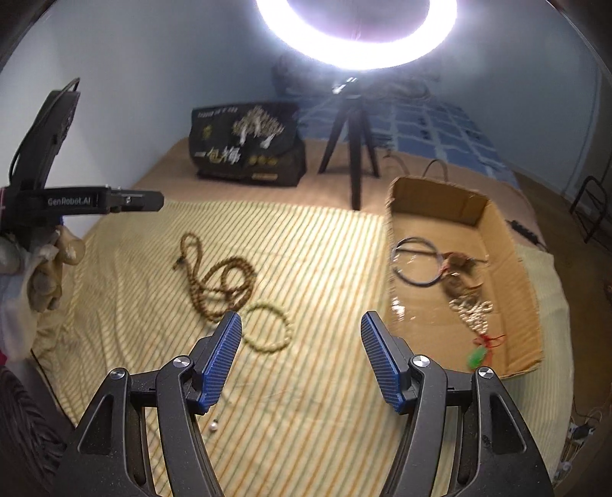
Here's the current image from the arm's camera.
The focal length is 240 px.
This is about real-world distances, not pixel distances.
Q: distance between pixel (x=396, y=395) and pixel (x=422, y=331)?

17.8 centimetres

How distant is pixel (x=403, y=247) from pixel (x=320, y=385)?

19.5 centimetres

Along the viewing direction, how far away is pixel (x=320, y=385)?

19.6 centimetres

